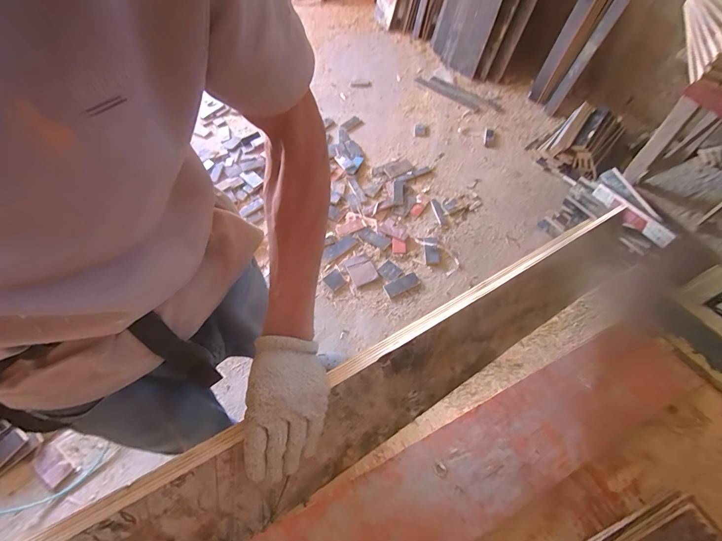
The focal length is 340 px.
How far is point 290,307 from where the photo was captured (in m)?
0.39

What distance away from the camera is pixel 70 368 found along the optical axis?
1.142 feet

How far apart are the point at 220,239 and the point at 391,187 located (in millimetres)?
1507

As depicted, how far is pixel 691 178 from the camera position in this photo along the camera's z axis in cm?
160.2

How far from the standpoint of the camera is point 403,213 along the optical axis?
173.5 cm

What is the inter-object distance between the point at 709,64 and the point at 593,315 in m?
1.04

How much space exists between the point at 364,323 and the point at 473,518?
0.95 m

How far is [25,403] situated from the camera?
0.37m

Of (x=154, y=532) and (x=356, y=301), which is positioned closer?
(x=154, y=532)

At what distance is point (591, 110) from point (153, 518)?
222.3cm

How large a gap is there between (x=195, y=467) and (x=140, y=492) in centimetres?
4.8

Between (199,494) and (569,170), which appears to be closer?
(199,494)

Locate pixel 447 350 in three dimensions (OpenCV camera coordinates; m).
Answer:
(0.126, 0.116, 0.503)

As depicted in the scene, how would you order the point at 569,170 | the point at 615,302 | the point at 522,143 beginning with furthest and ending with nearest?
the point at 522,143 → the point at 569,170 → the point at 615,302

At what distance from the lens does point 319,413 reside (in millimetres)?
370

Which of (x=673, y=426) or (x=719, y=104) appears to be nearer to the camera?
(x=673, y=426)

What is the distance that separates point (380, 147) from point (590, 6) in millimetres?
1175

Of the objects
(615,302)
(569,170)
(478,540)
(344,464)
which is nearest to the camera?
(344,464)

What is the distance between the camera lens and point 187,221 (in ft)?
1.16

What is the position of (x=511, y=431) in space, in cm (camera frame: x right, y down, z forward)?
(25.5, 27.2, 58.3)

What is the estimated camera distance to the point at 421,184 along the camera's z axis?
72.42 inches

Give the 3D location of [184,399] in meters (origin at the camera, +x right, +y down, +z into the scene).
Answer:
(-0.282, 0.206, 0.551)

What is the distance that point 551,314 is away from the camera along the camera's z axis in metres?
0.64
